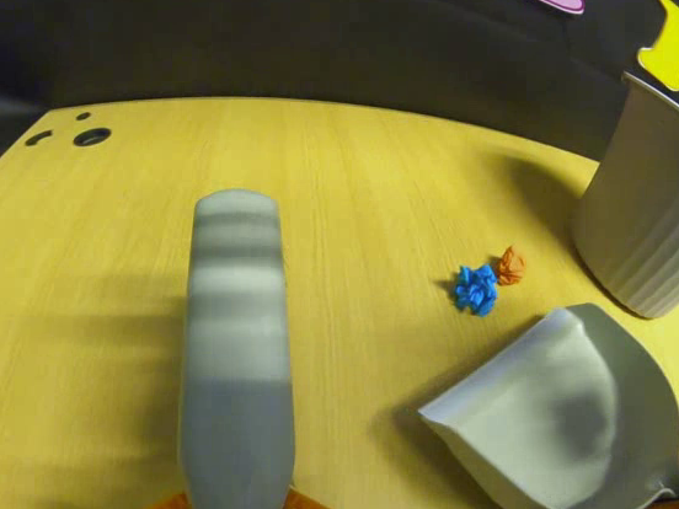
Q: Of the surface at <48, 48> and the table @ <35, 357>, which has the smaller depth? Format: JSON
A: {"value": "table @ <35, 357>"}
Q: what depth is the surface at <407, 170> at
Measure in millimetres. Format: JSON
A: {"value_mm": 467}
Q: In this image, is the surface at <46, 157> over 310 millimeters away from the camera? Format: JSON
A: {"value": true}
Q: In this picture, how far from the camera is the surface at <23, 140>, in millimetres? Format: JSON
A: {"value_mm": 429}
Q: Work out how far the surface at <67, 176> is from the camera's viewpoint. Measure in millimetres. Format: JSON
A: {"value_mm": 369}
Q: Depth estimate for the surface at <35, 142>, please. Measure in millimetres. Format: JSON
A: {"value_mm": 427}
Q: How far does the surface at <524, 407> lie from the point of view of this shot, in millimetres? Format: JSON
A: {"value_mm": 243}
